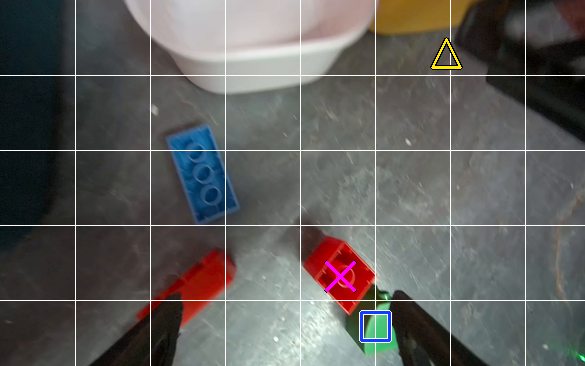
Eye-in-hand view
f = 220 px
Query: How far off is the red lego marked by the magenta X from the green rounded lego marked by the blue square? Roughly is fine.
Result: About 4cm.
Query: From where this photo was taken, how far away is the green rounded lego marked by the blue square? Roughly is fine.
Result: About 16cm.
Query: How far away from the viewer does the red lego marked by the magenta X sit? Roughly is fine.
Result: About 15cm.
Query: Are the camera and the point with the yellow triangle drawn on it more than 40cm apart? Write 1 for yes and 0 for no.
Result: 0
